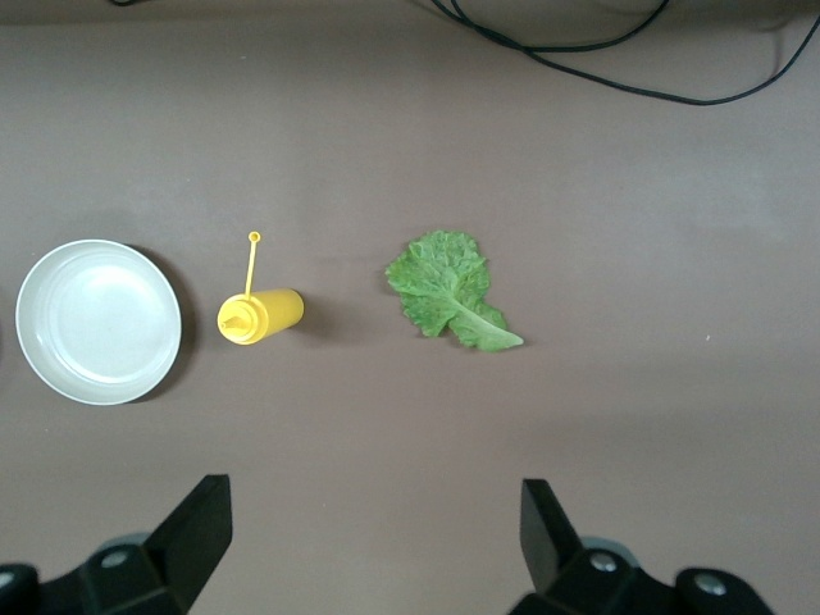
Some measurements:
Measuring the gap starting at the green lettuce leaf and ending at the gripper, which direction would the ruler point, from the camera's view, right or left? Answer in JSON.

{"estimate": "left"}

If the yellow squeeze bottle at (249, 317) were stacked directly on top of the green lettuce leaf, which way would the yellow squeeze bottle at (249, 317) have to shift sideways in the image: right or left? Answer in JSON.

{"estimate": "right"}

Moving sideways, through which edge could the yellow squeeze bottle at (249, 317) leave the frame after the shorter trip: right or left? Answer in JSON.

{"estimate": "left"}

